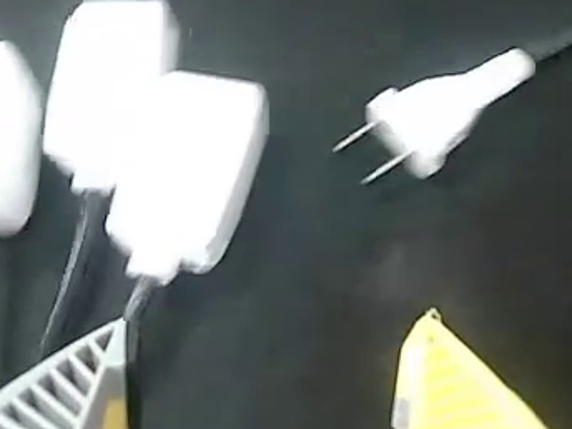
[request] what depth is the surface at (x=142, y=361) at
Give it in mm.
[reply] 198 mm.
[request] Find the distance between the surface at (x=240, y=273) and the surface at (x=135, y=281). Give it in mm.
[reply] 29 mm.
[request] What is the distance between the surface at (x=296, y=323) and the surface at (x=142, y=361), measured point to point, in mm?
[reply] 42 mm.
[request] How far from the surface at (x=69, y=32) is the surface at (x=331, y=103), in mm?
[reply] 81 mm.
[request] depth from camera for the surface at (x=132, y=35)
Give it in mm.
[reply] 215 mm.
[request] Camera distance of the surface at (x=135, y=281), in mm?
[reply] 207 mm.
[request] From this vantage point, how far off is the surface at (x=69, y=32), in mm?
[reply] 220 mm.
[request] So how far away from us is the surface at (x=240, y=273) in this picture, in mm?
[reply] 206 mm.
